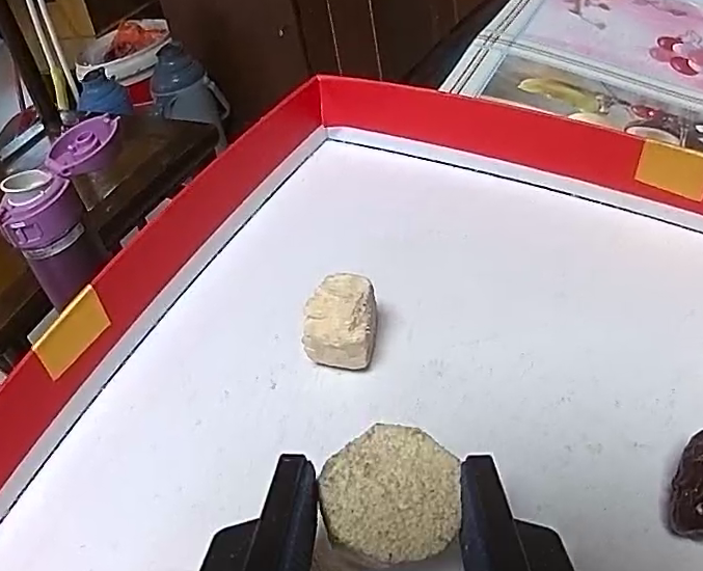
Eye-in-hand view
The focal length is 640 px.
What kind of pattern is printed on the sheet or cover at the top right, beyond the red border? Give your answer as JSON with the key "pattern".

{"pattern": "fruit and flowers"}

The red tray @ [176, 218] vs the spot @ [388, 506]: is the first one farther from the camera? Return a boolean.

True

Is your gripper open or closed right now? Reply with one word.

Open

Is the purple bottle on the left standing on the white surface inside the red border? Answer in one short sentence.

No, it is outside the red border.

